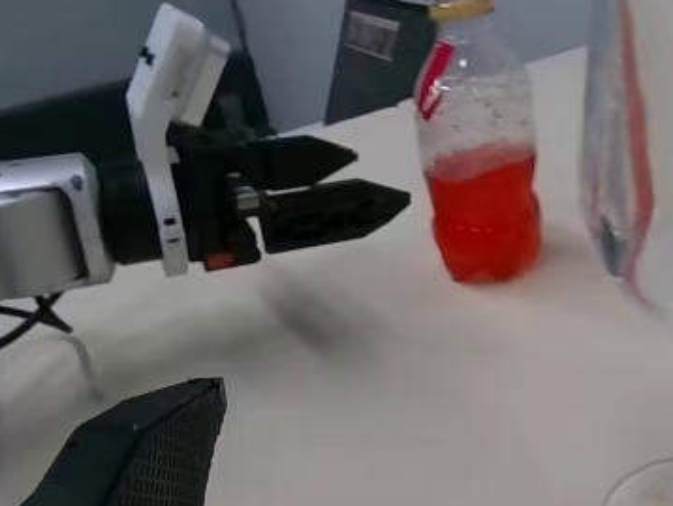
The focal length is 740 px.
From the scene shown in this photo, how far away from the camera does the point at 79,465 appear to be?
0.072 metres

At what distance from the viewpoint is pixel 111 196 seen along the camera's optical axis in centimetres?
37.0

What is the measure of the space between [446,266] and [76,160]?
21.1 centimetres

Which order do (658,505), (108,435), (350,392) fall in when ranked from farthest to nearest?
(350,392) > (658,505) > (108,435)

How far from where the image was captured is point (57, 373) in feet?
1.447

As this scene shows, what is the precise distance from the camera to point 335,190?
384 millimetres

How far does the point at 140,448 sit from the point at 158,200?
0.988 feet

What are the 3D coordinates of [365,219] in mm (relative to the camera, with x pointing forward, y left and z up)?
(390, -16, 17)

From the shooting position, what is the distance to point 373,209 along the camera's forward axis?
38.9 cm

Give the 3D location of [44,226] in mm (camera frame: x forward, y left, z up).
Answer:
(360, 136, 11)

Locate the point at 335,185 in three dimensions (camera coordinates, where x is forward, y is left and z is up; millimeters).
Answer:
(385, 0, 34)

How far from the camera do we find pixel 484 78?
376mm

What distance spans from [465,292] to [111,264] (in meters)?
0.187

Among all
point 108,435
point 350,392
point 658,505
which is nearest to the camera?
point 108,435

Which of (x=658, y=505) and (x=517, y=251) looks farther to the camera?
(x=517, y=251)

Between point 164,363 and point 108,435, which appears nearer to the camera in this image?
point 108,435

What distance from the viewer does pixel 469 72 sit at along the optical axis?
376 mm

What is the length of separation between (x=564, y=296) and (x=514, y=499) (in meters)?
0.150

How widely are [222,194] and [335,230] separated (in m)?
0.059

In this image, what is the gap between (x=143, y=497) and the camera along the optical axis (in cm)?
7.3

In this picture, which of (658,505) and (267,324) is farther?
(267,324)

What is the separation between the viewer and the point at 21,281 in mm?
363

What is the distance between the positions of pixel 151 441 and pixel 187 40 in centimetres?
30.0
